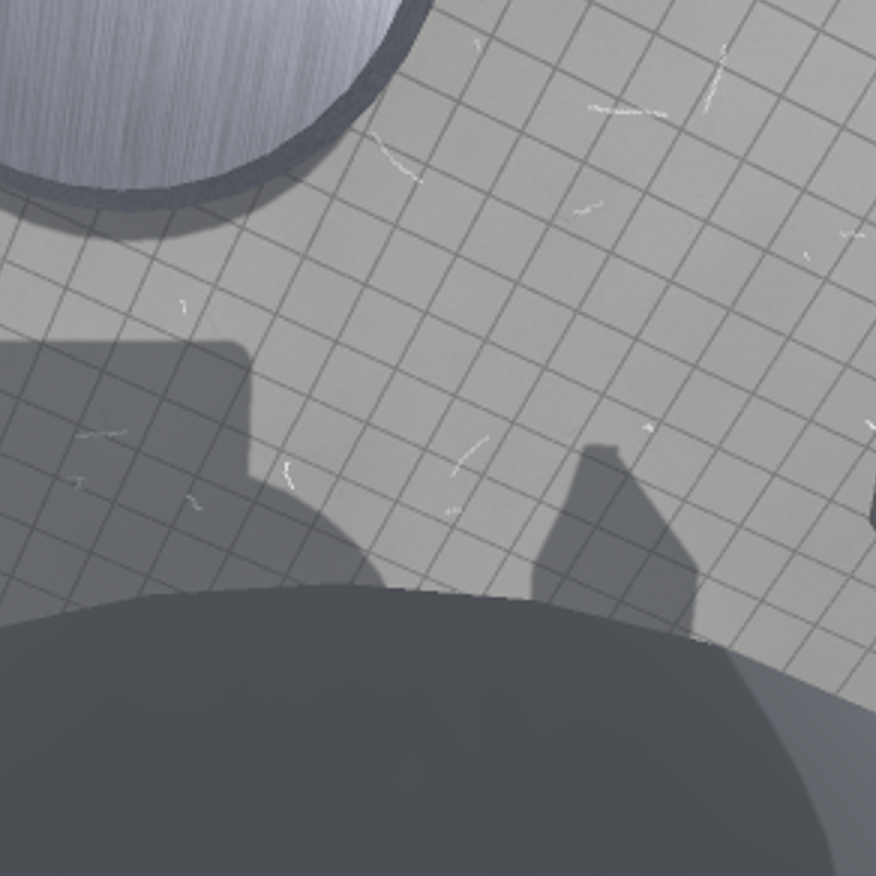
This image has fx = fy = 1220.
Q1. How far does the hand have to reach forward to get level with the spot at pixel (676,559)?
A1. 81 mm.

Q2. Does the hand's line of travel pass the spot at pixel (676,559) at a distance of 40 mm or less? (yes/no)
A2. No.

Q3. Tell me whether the spot at pixel (520,127) sits left of the fingers. (yes/no)
A3. No.

Q4. What's the depth to the spot at pixel (520,127)?
A4. 189 mm.

Q5. Determine, in the wrist camera frame, whether the TCP must shift up or down to point straight at the spot at pixel (520,127).
A5. Up.

